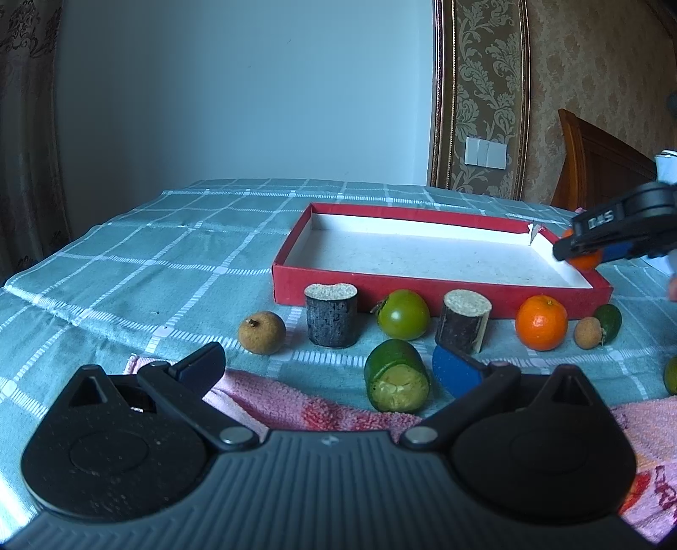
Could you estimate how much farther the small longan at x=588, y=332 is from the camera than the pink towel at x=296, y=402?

Roughly 4.6 centimeters

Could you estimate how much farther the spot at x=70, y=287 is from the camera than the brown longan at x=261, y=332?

Roughly 6.3 centimeters

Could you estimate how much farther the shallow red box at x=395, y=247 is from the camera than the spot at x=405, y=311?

Roughly 15.3 centimeters

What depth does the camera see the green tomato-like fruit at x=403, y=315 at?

Roughly 19.9 centimeters

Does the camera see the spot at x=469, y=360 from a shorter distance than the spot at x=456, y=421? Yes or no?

No

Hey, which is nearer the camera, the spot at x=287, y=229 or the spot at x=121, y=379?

The spot at x=121, y=379

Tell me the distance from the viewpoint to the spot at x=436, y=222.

Roughly 38.8 centimeters

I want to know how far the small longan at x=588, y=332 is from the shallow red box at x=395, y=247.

Roughly 22.7 centimeters

